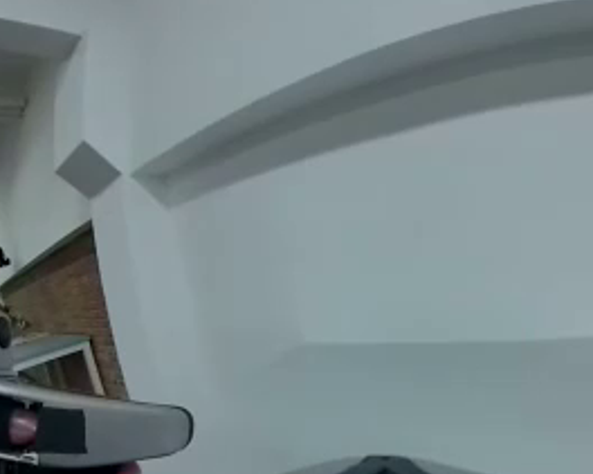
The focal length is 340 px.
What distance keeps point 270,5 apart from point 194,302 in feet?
3.783

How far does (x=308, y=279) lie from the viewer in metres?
1.096

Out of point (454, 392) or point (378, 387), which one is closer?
point (454, 392)

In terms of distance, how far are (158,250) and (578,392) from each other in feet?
5.064

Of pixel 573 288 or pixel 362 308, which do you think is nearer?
pixel 573 288

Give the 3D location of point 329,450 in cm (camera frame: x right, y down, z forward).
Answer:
(3.9, 33.3, 47.0)

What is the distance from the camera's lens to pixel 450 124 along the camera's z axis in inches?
31.28

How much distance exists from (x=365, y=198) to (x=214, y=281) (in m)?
0.739

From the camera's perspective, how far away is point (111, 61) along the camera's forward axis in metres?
1.443

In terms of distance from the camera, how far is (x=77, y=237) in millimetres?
2286

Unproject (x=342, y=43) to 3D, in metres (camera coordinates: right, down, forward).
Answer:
(0.096, -0.484, 0.810)

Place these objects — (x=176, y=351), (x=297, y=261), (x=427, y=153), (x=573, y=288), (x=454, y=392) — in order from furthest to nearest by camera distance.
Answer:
1. (x=176, y=351)
2. (x=297, y=261)
3. (x=427, y=153)
4. (x=573, y=288)
5. (x=454, y=392)

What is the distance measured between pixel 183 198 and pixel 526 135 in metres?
1.286

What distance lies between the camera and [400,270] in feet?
2.942

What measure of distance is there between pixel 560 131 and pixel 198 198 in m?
1.258

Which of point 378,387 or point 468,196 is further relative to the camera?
point 468,196

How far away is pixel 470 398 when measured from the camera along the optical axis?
0.503 m

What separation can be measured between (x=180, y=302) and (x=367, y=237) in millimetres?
957

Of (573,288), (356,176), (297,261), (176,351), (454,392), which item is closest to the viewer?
(454,392)

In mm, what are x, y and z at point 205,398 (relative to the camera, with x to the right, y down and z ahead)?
(-450, 733, 1498)

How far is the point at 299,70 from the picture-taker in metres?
0.891

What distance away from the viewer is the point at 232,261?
1.312 meters

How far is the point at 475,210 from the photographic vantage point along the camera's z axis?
0.765 metres
